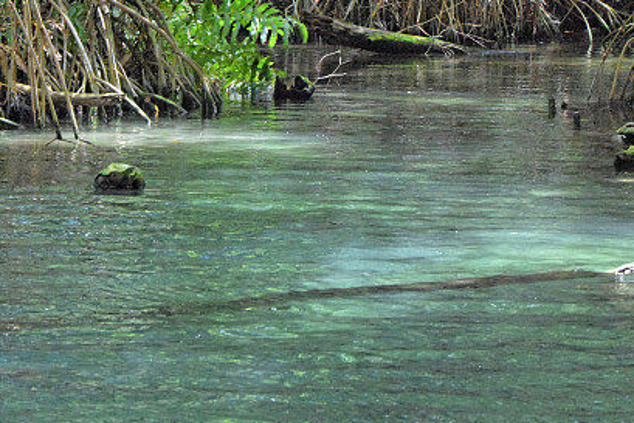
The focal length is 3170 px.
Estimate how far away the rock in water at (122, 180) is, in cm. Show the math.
Edge pixels: (93, 180), (145, 182)
Physical size ≈ 21.0 cm
Apparent size = √((145 - 93)² + (182 - 180)²) = 52 px
Depth = focal length × physical size / apparent size = 3170 × 21.0 / 52 = 1280.2 cm
